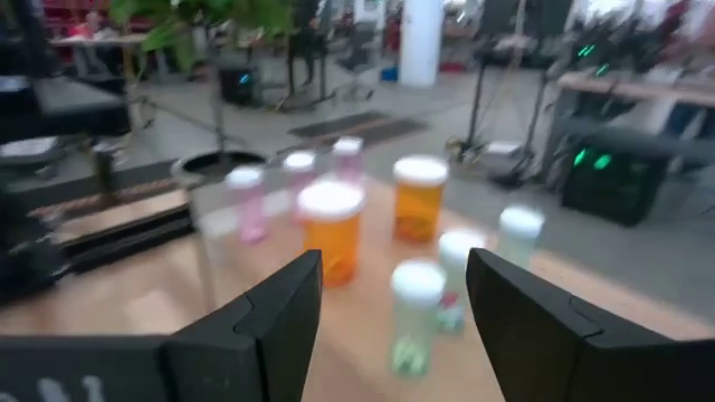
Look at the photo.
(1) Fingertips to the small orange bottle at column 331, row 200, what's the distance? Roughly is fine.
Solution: 15cm
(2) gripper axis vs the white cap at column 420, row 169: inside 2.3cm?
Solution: no
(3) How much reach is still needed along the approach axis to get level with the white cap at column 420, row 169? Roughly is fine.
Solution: 20cm
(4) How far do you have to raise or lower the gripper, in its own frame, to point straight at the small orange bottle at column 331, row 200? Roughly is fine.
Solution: down by 3cm
